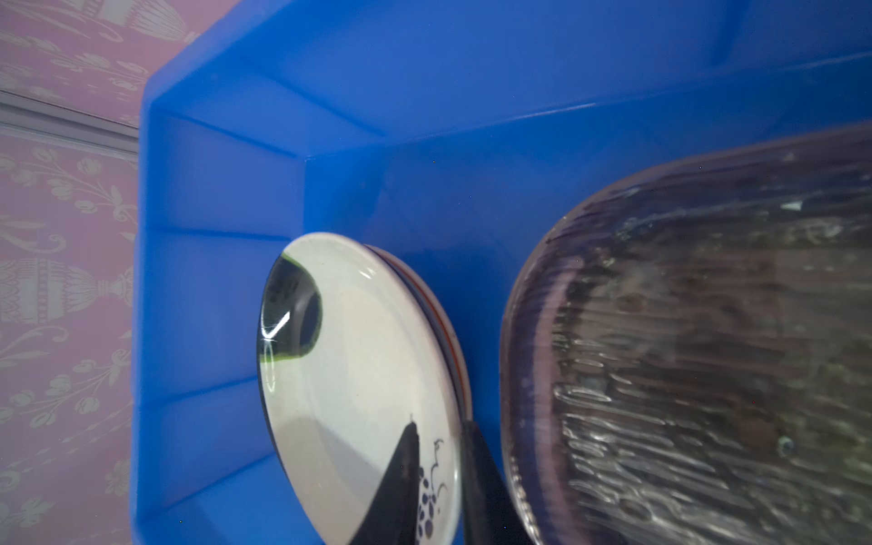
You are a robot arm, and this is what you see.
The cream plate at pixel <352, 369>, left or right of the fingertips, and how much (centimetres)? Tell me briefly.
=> Something like 4.5 centimetres left.
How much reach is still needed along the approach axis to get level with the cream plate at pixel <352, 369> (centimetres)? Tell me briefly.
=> 5.9 centimetres.
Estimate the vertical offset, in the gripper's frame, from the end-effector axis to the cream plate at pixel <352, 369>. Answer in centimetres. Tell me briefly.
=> Move the gripper 3.0 centimetres down.
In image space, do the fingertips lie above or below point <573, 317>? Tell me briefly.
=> The fingertips appear below point <573, 317> in the photo.
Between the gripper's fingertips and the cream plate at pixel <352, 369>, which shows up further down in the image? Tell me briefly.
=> The gripper's fingertips are further down in the image.
